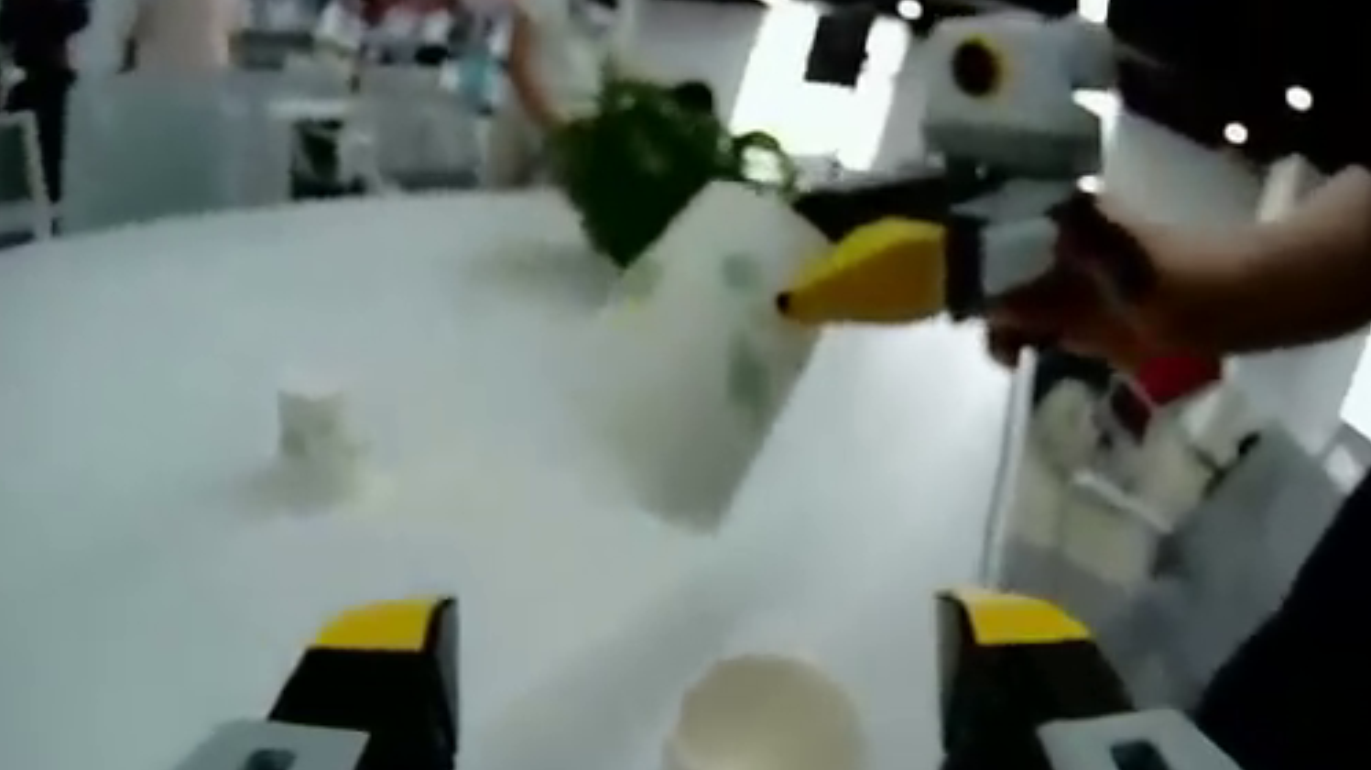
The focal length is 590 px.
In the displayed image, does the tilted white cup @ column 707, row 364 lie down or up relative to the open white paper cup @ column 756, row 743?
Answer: up
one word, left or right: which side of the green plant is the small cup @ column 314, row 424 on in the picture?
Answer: left
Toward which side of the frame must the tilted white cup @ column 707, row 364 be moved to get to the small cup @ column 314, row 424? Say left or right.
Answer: left
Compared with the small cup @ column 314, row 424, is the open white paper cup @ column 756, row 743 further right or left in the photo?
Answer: right
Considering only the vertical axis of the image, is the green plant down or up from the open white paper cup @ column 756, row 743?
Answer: up
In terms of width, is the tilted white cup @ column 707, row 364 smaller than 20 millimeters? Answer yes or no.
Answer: no
